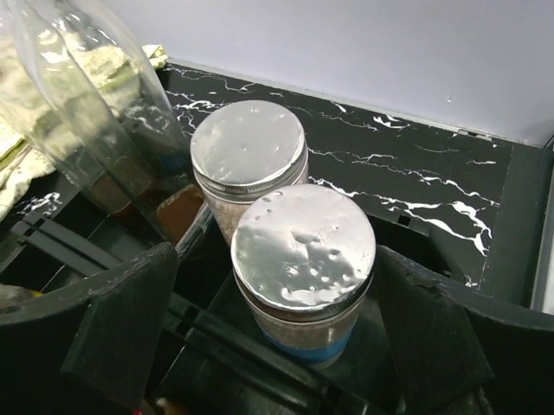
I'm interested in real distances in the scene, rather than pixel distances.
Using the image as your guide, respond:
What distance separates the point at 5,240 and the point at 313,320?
37.4 cm

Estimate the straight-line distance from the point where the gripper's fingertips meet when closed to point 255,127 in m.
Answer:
0.06

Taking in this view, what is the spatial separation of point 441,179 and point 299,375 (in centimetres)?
24.0

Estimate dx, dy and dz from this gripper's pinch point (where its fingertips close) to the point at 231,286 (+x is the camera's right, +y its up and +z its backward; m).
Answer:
(-0.037, -0.044, -0.134)

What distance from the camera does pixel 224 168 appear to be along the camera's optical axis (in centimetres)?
15.3

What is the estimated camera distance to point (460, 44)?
13.53 inches

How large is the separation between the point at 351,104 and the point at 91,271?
31.9cm

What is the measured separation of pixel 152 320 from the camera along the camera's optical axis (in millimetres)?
122

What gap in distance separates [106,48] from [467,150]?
1.076 ft

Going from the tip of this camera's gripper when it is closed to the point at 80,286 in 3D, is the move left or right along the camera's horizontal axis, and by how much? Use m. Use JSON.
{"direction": "left", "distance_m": 0.053}

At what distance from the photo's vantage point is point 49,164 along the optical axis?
0.38 metres

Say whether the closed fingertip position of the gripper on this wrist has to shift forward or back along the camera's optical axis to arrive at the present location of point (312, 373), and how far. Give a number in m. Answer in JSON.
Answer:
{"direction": "forward", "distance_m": 0.024}

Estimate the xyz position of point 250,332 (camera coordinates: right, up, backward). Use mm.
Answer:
(-22, -95, -263)

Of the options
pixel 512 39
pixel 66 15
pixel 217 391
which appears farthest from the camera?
pixel 512 39

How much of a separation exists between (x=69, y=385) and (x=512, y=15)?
411 mm

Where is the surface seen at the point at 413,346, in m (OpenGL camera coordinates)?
(0.042, -0.043, -0.105)

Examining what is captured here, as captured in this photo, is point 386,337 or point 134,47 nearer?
point 134,47

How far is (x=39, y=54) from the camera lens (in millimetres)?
149

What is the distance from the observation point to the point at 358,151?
1.162ft

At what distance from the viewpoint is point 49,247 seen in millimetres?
240

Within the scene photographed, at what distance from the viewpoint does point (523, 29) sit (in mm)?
310

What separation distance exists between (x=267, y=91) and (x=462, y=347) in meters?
0.40

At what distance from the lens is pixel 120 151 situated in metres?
0.19

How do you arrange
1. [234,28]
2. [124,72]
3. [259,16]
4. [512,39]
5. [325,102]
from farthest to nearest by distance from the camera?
[234,28], [259,16], [325,102], [512,39], [124,72]

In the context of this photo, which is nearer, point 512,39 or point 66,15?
point 66,15

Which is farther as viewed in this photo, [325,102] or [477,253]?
[325,102]

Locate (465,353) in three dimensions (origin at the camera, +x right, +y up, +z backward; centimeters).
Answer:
(4.3, -3.3, -7.7)
